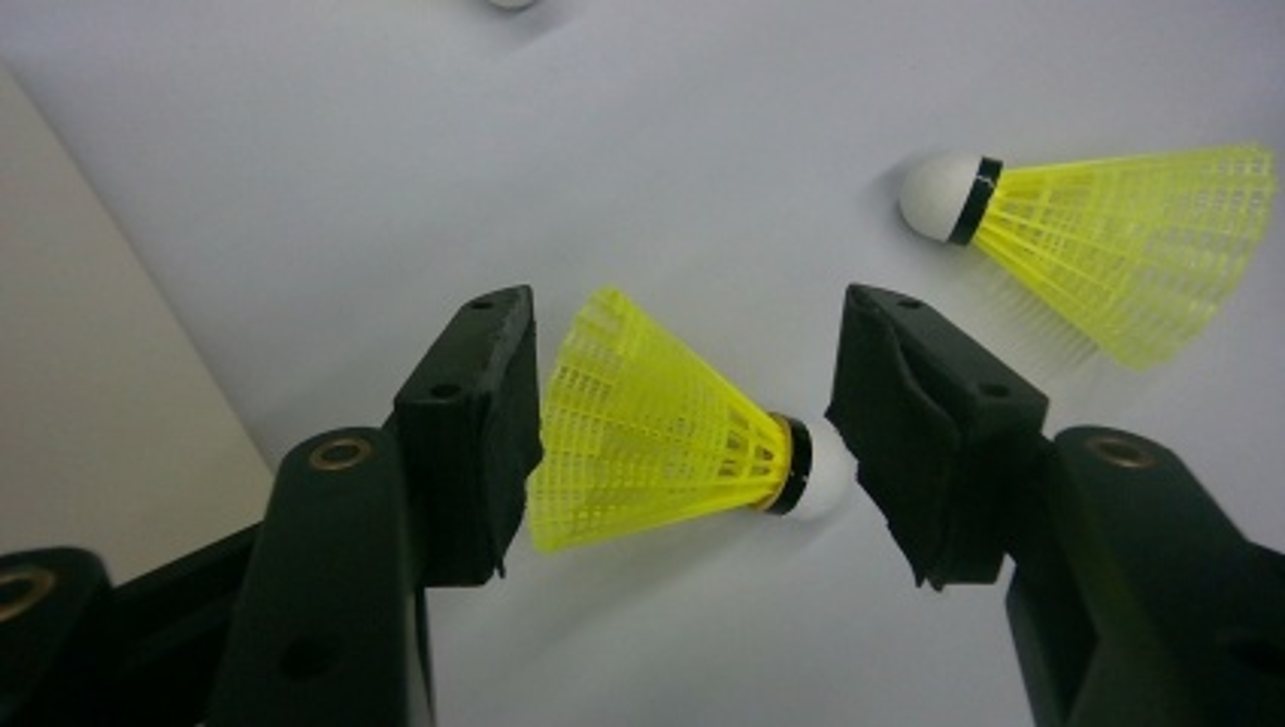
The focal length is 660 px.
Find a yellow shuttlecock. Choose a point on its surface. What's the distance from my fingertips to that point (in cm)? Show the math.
Where the fingertips would meet: pixel (671, 335), depth ≈ 10.8 cm
Yellow shuttlecock: pixel (1125, 234), depth ≈ 17.4 cm
Ahead = object depth - fingertip depth = 17.4 - 10.8 = 6.6 cm
Right of the fingertips ≈ 12.4 cm
Down from the fingertips ≈ -3.0 cm
Total distance = √(ahead² + right² + down²) = √(6.6² + 12.4² + (-3.0)²) = 14.4 cm
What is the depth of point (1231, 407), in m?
0.212
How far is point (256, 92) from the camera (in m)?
0.200
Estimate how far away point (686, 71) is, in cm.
21.6
